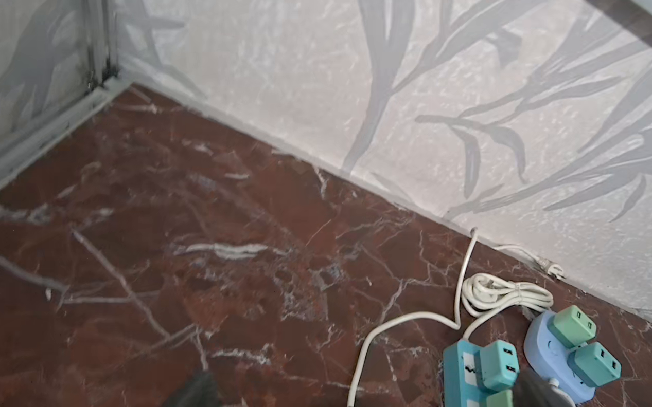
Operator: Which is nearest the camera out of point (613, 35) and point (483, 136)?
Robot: Point (613, 35).
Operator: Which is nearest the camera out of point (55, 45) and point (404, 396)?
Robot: Point (404, 396).
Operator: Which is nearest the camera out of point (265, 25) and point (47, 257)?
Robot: Point (47, 257).
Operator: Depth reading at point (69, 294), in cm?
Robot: 34.4 centimetres.
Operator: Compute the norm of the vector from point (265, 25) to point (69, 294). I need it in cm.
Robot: 36.2 centimetres.
